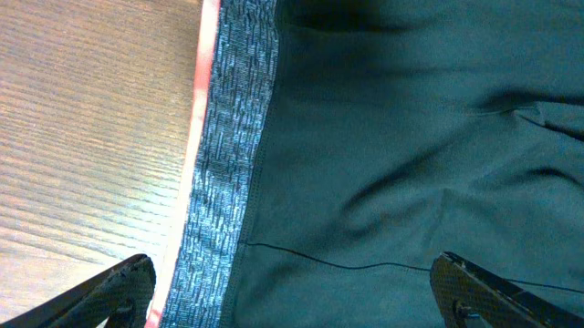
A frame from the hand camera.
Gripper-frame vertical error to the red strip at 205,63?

It's 47 mm up.

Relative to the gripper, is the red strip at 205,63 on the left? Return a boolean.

True

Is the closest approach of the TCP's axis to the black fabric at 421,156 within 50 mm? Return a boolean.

False

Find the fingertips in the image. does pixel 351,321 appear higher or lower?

In the image, pixel 351,321 appears lower than the fingertips.

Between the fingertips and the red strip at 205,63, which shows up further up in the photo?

In the photo, the red strip at 205,63 appears further up.

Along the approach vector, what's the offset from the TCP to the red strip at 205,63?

It's 126 mm.

